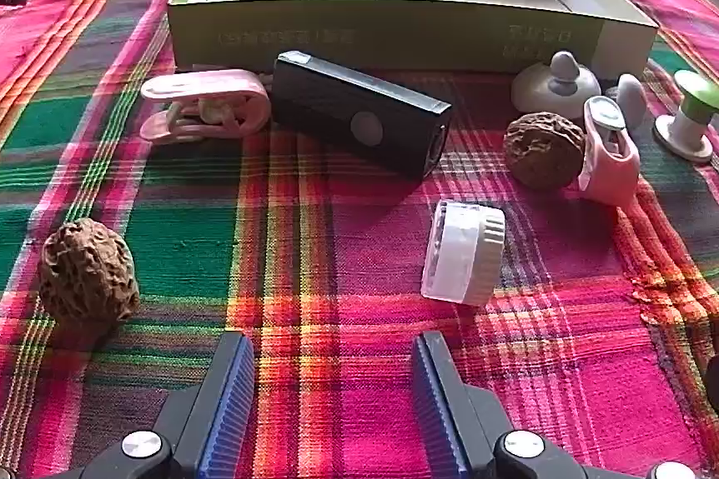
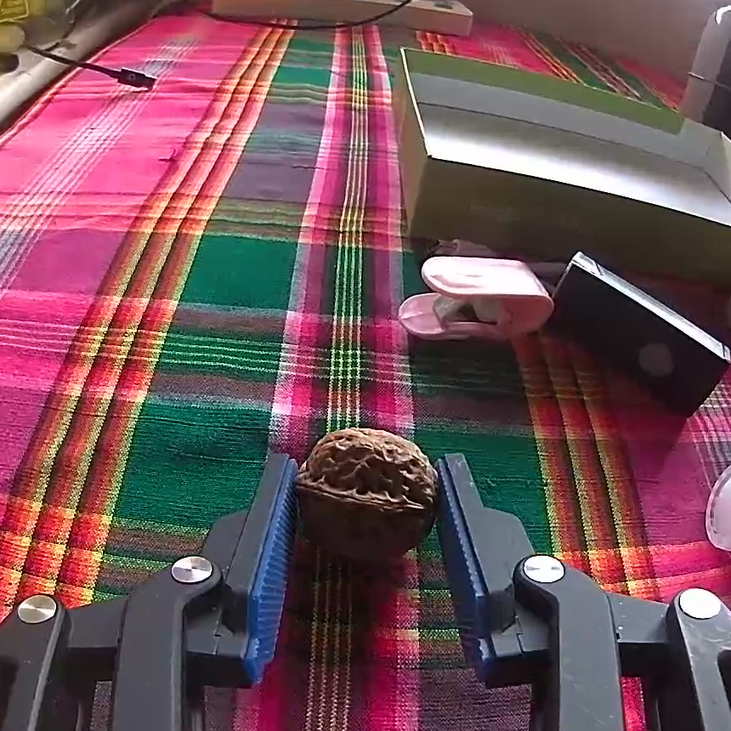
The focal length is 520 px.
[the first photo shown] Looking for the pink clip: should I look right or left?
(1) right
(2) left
2
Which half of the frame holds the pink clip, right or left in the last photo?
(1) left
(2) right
2
